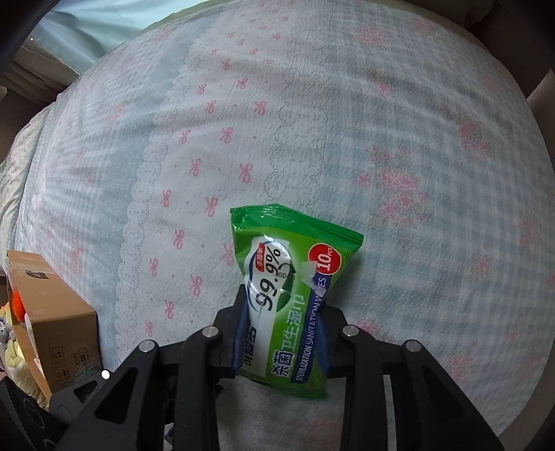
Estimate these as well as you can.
1. Is point (x=347, y=335) more remote from the camera than point (x=181, y=278)?
No
2. What is the true 3D distance from point (x=178, y=350) to point (x=171, y=242)? Answer in a sentence.
I'd say 11.2 centimeters.
3. Point (x=259, y=394) or point (x=176, y=202), farther from camera? Answer in a sentence.
My answer is point (x=176, y=202).
4. How far is point (x=178, y=350) from me, looking through this camera? Answer in a sentence.
It's roughly 7.0 centimeters from the lens.
5. How far into the scene is point (x=384, y=101), counting from the camera? Tell me briefly.
Depth: 13.4 centimeters.
6. What is the distance between point (x=384, y=101) and point (x=176, y=202), measured point to point? Tell me briefly.
About 19.7 centimeters, straight-line.
7. I want to know how far point (x=171, y=242) is from the camera. Answer in a sentence.
Point (x=171, y=242) sits about 16.2 centimeters away.
